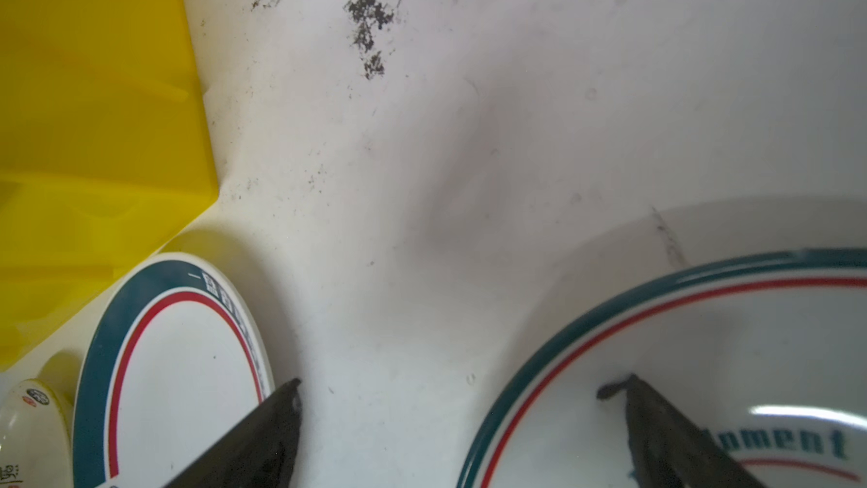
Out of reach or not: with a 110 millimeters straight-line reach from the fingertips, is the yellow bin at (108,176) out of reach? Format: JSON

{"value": true}

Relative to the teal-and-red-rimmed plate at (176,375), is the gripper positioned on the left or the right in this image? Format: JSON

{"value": "right"}

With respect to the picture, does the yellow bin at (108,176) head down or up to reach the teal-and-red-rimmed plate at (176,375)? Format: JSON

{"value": "down"}

